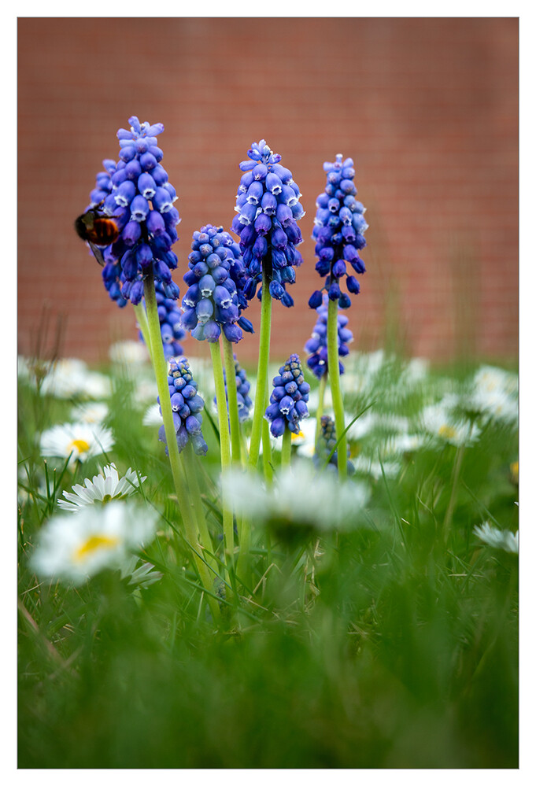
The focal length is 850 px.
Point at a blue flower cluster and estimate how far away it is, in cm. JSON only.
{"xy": [138, 215], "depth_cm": 19.3}
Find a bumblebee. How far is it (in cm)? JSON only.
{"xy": [97, 230], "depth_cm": 20.2}
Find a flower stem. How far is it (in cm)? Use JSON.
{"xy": [171, 436], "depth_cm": 19.8}
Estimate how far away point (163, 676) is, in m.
0.18
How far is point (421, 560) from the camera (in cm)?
19.8
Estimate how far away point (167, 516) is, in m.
0.23
